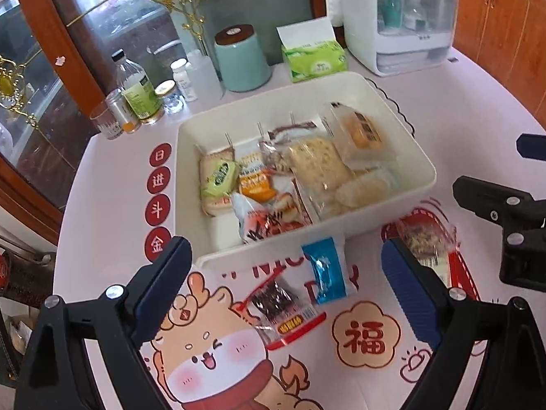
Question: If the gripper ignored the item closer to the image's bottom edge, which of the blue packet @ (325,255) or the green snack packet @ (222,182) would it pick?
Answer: the green snack packet

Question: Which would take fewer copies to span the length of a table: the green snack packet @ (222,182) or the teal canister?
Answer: the teal canister

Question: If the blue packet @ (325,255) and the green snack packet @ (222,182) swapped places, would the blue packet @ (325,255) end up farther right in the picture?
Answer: no

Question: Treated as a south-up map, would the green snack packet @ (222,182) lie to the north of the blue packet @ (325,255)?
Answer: no

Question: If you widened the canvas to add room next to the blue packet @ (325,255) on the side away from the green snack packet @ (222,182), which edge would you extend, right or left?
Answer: right

